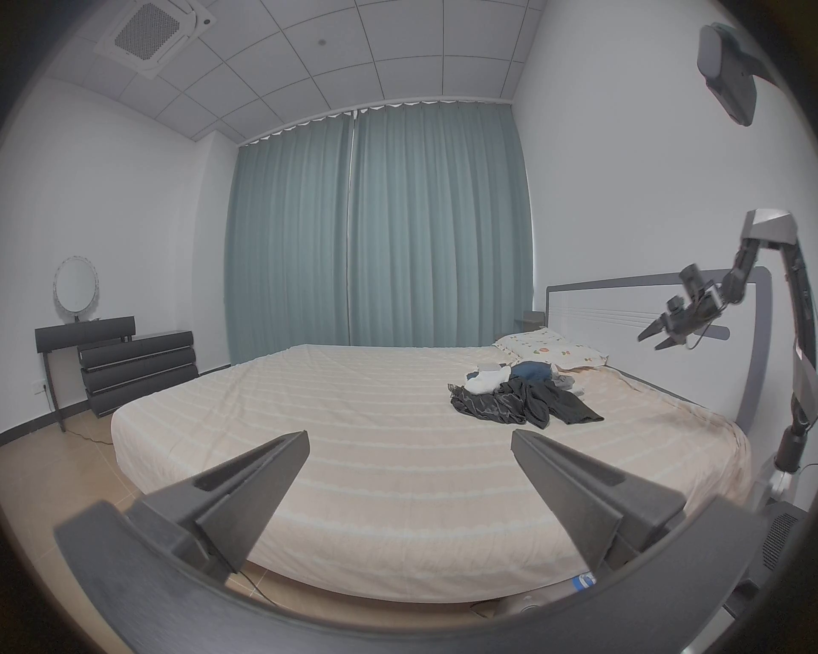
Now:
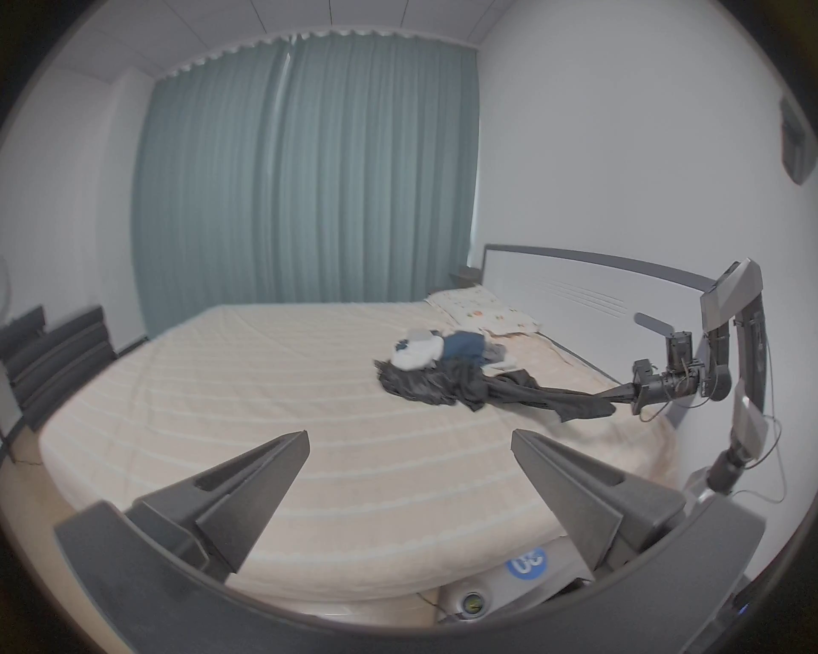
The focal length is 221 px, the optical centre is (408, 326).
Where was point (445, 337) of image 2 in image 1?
[512, 367]
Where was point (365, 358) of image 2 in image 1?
[439, 386]
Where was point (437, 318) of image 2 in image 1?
[505, 358]
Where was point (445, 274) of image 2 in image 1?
[511, 320]
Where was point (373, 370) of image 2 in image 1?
[447, 395]
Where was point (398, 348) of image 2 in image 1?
[469, 376]
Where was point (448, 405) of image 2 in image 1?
[517, 424]
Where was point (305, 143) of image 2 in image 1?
[378, 209]
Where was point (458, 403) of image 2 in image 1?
[526, 422]
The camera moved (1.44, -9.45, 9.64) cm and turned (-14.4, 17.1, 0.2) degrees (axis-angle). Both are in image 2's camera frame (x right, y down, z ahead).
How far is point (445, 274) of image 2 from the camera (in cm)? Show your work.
Match in image 1: (511, 320)
Lens distortion: small
Without the rotation = (511, 320) rotated by (14.4, -17.1, -0.2) degrees = (441, 265)
Disparity in y = 265 − 274 = -9 px, too small to triangulate
Depth by eye ≈ 195.6 cm
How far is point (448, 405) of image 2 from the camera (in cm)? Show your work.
Match in image 1: (517, 424)
Lens distortion: too large to triangulate
Depth by eye ≈ 56.9 cm
